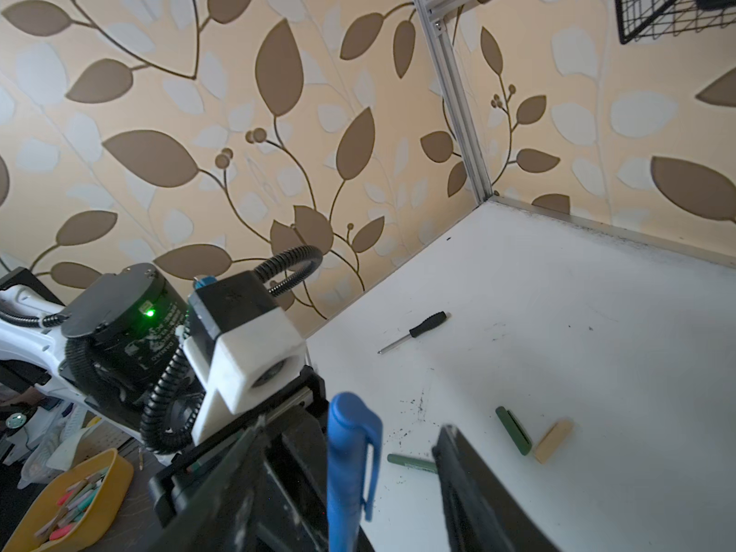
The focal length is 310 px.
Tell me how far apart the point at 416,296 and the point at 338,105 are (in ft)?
1.385

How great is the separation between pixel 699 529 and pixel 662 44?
48.3cm

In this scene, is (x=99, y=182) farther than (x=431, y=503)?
Yes

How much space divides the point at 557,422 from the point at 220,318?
42.8 cm

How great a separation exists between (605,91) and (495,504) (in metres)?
0.596

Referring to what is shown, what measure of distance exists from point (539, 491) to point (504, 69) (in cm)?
63.6

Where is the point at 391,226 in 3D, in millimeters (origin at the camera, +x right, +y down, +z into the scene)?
(61, -124, 814)

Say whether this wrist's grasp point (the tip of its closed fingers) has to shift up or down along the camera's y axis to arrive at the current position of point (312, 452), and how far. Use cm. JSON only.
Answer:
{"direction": "down", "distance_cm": 3.8}

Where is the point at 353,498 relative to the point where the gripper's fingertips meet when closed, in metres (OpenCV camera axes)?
(0.001, 0.022, 0.010)

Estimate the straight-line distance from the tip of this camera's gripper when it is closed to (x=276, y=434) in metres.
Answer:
0.087

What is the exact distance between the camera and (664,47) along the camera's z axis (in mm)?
385

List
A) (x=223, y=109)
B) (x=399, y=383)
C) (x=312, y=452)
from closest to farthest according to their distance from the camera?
(x=312, y=452)
(x=399, y=383)
(x=223, y=109)

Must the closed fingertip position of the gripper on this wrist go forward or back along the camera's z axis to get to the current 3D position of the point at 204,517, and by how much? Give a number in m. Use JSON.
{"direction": "back", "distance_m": 0.029}

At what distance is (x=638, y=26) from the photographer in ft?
0.865

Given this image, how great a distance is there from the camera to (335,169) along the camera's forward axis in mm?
703

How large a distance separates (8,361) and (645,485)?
2.161 feet

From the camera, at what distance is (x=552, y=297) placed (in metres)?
0.523

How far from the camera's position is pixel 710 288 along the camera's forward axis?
0.428m

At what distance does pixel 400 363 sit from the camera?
0.568 meters

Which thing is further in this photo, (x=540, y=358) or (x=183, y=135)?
(x=183, y=135)

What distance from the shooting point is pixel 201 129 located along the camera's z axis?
0.576 m

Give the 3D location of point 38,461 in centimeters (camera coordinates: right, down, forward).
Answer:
(-77.9, 40.9, 69.9)

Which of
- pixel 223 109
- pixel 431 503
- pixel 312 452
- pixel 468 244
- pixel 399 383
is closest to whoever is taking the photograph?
pixel 312 452

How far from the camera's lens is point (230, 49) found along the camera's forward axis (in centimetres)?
54.8

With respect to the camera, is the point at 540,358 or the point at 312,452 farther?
the point at 540,358

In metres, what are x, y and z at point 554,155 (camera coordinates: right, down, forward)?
(0.356, -0.217, 0.609)

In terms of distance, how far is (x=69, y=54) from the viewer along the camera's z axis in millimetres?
471
